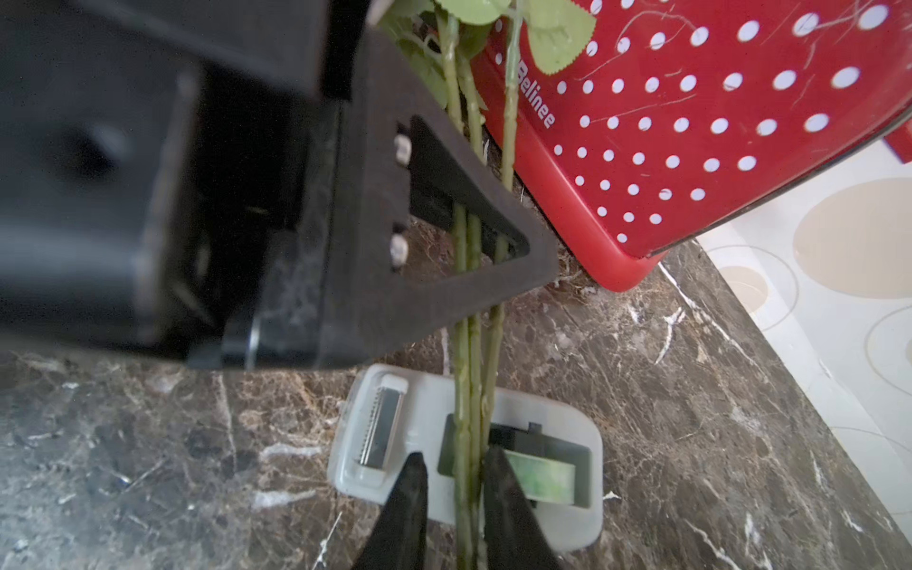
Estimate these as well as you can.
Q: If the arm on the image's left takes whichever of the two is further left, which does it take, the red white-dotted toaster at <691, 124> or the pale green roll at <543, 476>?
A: the pale green roll
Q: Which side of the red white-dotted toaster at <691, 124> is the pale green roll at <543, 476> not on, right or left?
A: right
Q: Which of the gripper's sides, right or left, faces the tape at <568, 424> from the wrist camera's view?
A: right
